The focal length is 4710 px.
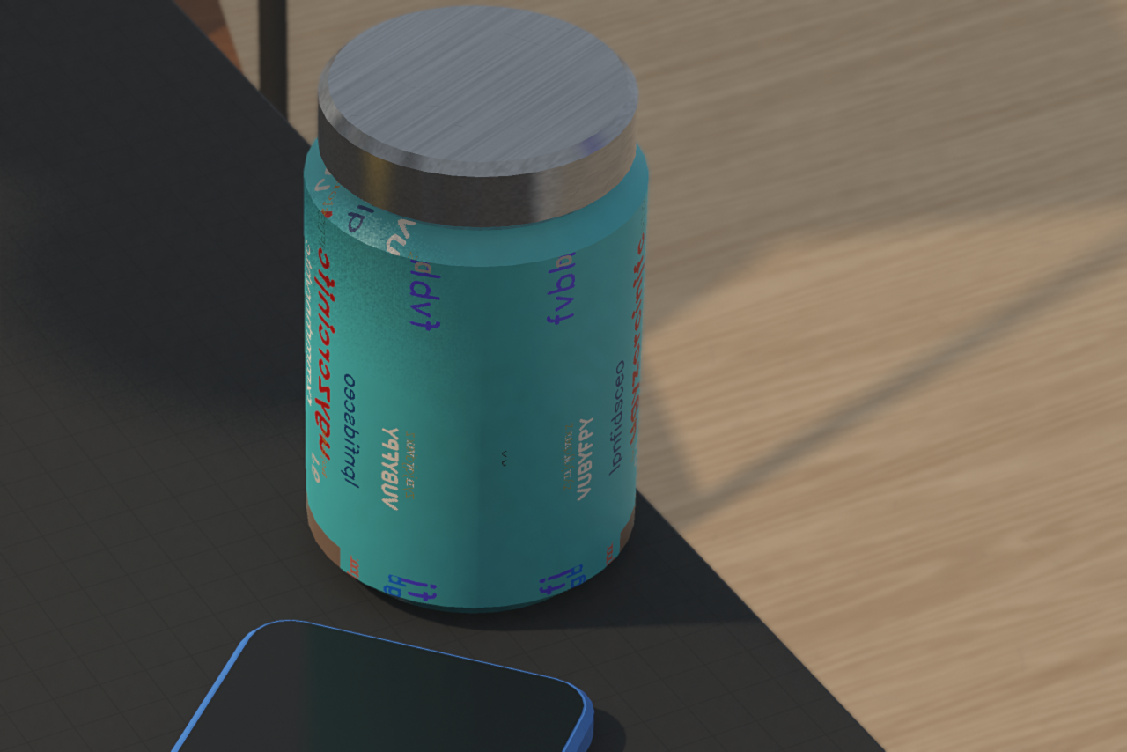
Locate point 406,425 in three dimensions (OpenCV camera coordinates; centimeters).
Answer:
(-3.0, 0.9, 89.5)

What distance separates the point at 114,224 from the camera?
103.6cm

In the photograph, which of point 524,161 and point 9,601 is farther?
point 9,601

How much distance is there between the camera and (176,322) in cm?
100.5

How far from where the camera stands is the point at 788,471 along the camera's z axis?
206.0 cm

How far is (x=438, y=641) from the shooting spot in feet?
3.010

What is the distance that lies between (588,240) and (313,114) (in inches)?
56.05

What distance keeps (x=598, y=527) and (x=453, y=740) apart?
6.2 cm

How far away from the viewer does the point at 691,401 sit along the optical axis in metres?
2.102

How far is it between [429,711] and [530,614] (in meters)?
0.046

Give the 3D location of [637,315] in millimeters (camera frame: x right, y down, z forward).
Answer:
(14, -12, 906)

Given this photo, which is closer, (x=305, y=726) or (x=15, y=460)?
(x=305, y=726)

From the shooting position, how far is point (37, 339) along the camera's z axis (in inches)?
39.32

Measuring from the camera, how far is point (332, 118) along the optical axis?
0.877m

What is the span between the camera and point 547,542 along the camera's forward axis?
91.2 cm

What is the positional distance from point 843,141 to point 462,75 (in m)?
1.406

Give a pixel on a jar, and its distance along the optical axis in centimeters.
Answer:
[474, 307], 87.6 centimeters
